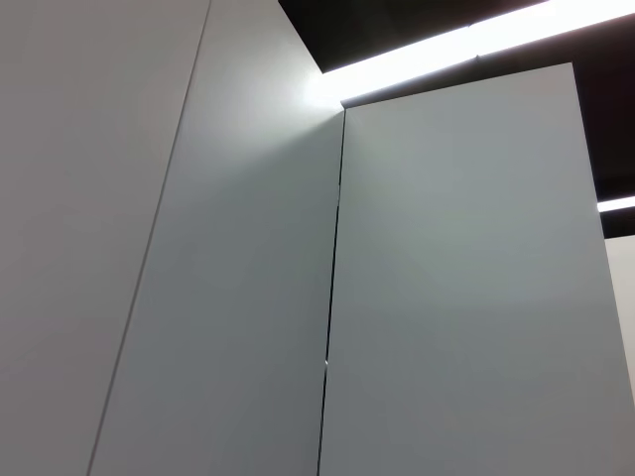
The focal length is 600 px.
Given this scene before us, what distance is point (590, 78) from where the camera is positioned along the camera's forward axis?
311.0 centimetres

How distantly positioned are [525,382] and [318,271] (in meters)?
0.341

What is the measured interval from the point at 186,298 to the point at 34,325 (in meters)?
0.188

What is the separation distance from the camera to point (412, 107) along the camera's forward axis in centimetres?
109.7

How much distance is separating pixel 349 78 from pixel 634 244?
1.794 metres

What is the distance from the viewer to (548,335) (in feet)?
2.643

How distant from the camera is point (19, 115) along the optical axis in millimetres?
472

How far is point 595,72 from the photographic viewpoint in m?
3.068

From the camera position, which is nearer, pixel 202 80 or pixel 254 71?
pixel 202 80

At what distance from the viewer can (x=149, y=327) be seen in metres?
0.576

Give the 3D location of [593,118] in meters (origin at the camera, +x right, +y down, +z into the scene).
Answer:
(1.558, -0.675, 3.365)

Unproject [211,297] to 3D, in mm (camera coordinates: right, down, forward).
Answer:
(-111, 63, 676)

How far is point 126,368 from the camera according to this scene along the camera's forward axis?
1.778 ft

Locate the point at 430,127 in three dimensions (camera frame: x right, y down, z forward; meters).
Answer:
(0.208, -0.198, 1.057)

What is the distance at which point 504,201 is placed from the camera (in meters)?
0.925

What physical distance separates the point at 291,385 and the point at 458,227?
357 mm

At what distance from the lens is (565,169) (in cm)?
91.0

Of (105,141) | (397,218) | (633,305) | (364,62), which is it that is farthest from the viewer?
(364,62)

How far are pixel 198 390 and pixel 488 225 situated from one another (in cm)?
51.3

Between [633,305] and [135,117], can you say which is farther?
[633,305]

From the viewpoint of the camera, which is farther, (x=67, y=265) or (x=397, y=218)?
(x=397, y=218)

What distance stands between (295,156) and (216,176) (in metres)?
0.238

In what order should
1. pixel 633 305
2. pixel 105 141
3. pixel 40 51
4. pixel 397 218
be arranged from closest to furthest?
1. pixel 40 51
2. pixel 105 141
3. pixel 397 218
4. pixel 633 305
